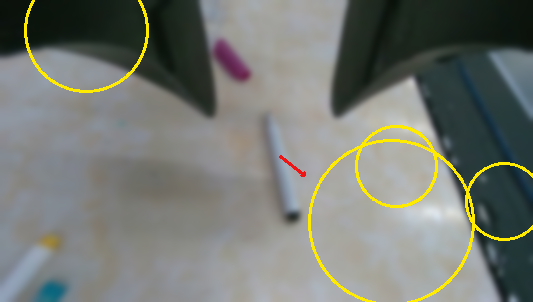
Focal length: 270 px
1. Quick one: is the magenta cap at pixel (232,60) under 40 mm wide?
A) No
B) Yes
B
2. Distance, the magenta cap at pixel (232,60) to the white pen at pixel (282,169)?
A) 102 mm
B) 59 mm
A
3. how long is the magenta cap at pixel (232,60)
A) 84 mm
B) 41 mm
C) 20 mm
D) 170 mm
B
